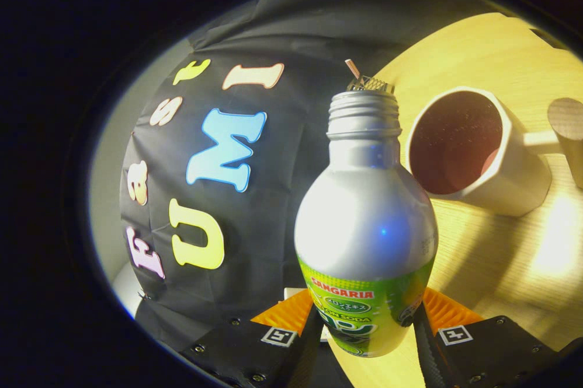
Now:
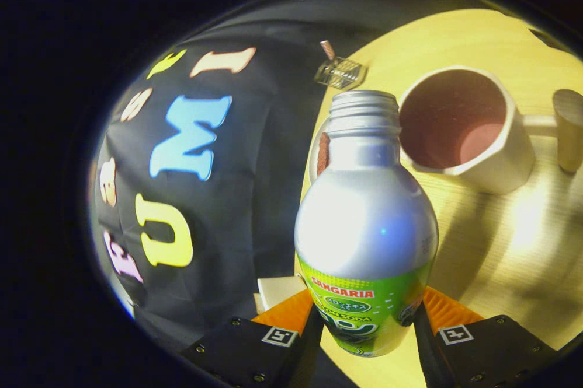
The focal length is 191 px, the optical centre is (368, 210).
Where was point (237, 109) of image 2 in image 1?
[272, 125]
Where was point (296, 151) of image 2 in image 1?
hidden
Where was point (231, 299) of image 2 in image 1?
[255, 304]
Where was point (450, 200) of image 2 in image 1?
[469, 222]
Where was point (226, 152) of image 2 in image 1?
[262, 167]
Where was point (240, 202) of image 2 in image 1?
[275, 215]
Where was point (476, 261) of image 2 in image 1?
[493, 284]
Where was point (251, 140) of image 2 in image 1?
[286, 156]
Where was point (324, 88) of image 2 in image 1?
hidden
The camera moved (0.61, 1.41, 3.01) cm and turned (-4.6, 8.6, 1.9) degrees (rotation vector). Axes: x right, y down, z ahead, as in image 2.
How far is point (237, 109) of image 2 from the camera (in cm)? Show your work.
In image 1: (272, 125)
Lens distortion: too large to triangulate
Estimated depth ≈ 43.3 cm
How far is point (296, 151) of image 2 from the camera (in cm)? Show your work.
In image 1: hidden, so can't triangulate
Estimated depth ≈ 58.5 cm
